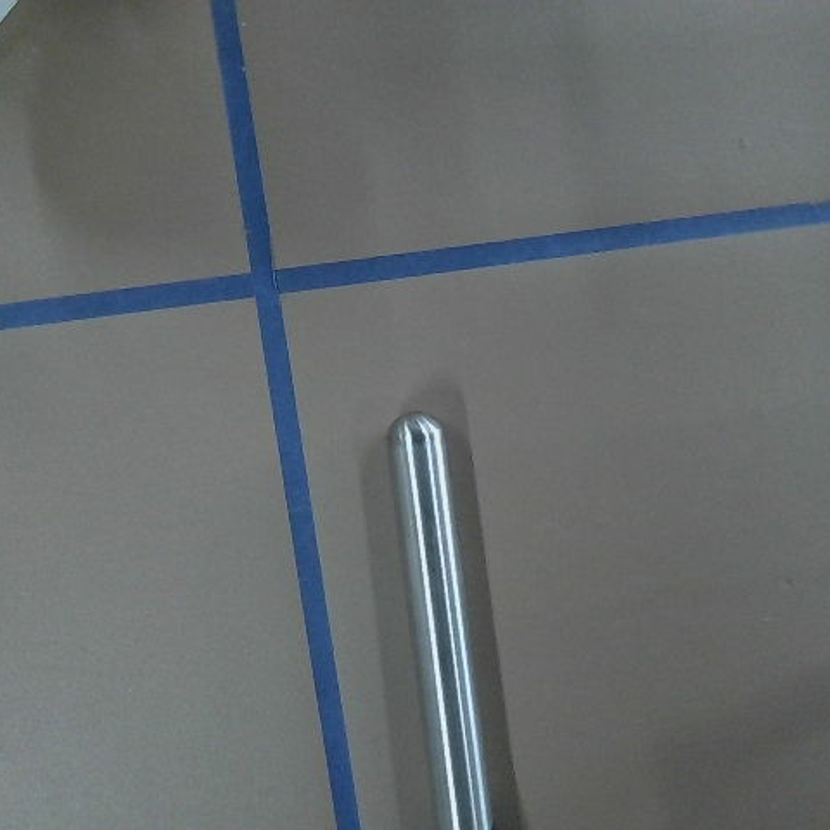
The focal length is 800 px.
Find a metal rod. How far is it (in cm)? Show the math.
Position in the image: (434, 580)
Endpoints: (414, 626), (466, 619)
Apparent size = √((466 - 414)² + (626 - 619)²) = 52 px
Real size ≈ 2.1 cm
Depth = focal length × real size / apparent size = 800 × 2.1 / 52 = 32.3 cm
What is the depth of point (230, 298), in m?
0.32
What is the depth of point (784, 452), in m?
0.35
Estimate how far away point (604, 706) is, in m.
0.35
